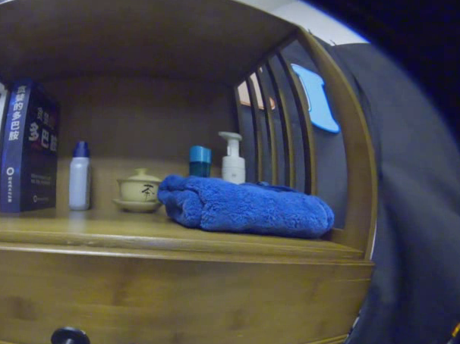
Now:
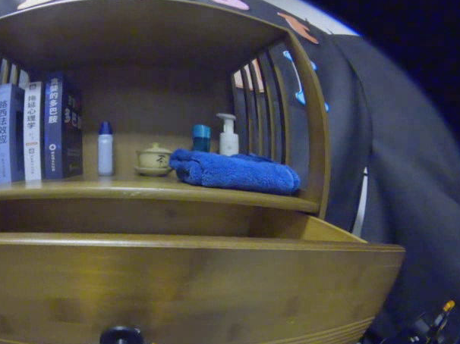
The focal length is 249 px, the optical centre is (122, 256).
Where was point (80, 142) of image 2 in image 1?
[53, 167]
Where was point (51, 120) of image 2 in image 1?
[11, 137]
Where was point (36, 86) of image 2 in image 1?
[1, 95]
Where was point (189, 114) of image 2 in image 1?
[185, 134]
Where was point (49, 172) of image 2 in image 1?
[5, 203]
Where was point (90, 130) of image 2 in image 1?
[67, 153]
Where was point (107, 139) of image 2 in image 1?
[82, 162]
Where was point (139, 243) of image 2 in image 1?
moved
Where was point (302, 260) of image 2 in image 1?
moved
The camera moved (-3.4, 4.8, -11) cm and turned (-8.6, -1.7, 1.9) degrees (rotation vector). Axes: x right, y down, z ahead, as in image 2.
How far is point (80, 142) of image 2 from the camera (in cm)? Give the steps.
Match in image 1: (53, 167)
Lens distortion: too large to triangulate
Depth ≈ 53.5 cm
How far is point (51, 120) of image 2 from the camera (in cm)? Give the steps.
Match in image 1: (11, 137)
Lens distortion: too large to triangulate
Depth ≈ 39.7 cm
